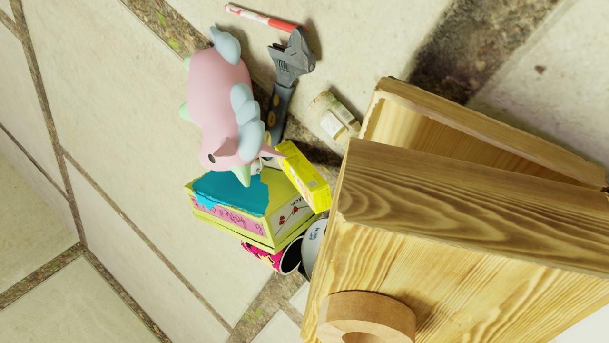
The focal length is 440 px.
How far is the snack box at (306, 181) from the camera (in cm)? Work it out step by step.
Edges: (280, 143), (329, 208)
Actual span across the view ≈ 11.9 cm
Span in the image = √((329 - 280)² + (208 - 143)²) = 81 px
Depth = focal length × actual span / span in the image = 440 × 11.9 / 81 = 64.6 cm
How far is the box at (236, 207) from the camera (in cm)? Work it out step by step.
Edges: (194, 215), (320, 215)
Actual span across the view ≈ 21.8 cm
Span in the image = 320 - 194 = 126 px
Depth = focal length × actual span / span in the image = 440 × 21.8 / 126 = 76.1 cm
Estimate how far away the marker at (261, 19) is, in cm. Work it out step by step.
Edges: (224, 7), (293, 29)
Actual span across the view ≈ 9.5 cm
Span in the image = √((293 - 224)² + (29 - 7)²) = 72 px
Depth = focal length × actual span / span in the image = 440 × 9.5 / 72 = 58.1 cm
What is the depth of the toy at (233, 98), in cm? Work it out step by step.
Edges: (196, 51), (249, 185)
Actual span across the view ≈ 20.6 cm
Span in the image = √((249 - 196)² + (185 - 51)²) = 144 px
Depth = focal length × actual span / span in the image = 440 × 20.6 / 144 = 62.9 cm
